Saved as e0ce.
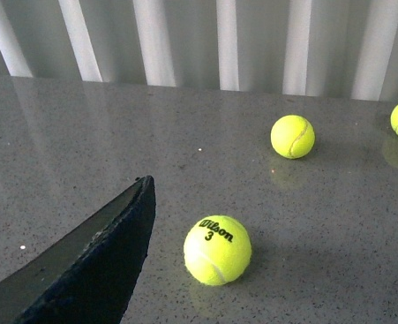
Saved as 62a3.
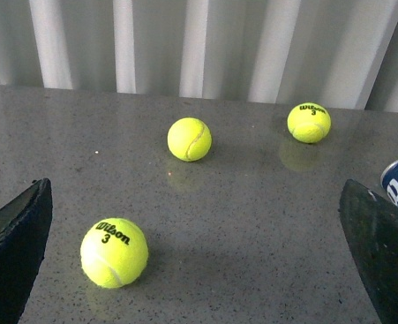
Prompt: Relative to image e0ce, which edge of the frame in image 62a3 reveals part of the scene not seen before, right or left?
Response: Right

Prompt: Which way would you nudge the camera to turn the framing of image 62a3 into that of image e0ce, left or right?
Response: Left

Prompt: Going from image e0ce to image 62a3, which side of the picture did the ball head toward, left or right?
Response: Left

